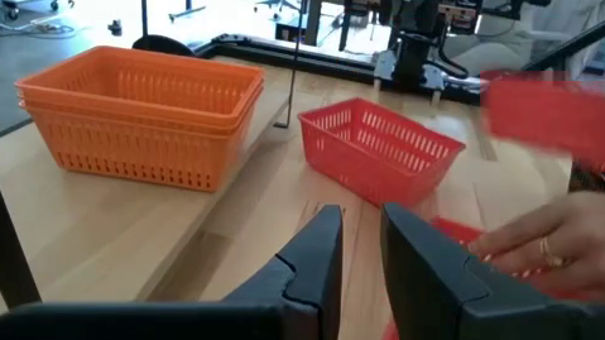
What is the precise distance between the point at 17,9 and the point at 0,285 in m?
4.93

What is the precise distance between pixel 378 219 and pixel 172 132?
0.23m

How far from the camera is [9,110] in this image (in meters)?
2.61

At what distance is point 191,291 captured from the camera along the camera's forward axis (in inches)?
12.40

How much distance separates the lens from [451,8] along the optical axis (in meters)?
0.53

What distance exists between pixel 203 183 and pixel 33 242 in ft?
0.38

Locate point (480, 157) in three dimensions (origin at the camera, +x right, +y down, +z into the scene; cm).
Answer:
(25.1, -1.8, 56.4)

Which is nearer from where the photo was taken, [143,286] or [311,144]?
[143,286]

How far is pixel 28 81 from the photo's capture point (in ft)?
0.95

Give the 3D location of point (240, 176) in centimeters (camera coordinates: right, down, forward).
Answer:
(-6.7, 0.7, 45.4)

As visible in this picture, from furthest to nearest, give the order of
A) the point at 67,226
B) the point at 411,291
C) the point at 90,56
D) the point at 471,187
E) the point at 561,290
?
1. the point at 471,187
2. the point at 90,56
3. the point at 67,226
4. the point at 561,290
5. the point at 411,291

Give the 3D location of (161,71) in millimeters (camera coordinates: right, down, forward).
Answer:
(-127, -89, 368)

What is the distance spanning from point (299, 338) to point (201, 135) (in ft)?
0.85

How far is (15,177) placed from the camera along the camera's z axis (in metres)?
0.33

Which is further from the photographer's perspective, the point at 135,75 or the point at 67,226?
the point at 135,75

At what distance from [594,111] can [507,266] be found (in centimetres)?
10.9

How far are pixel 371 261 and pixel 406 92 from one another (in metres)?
0.47

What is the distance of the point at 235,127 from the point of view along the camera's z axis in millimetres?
287

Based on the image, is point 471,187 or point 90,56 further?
point 471,187

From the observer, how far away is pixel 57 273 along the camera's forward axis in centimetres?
25.7

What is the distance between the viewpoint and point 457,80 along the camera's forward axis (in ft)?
2.52

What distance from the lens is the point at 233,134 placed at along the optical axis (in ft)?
0.95

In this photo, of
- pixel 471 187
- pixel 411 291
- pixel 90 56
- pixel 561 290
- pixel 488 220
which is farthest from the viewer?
pixel 471 187
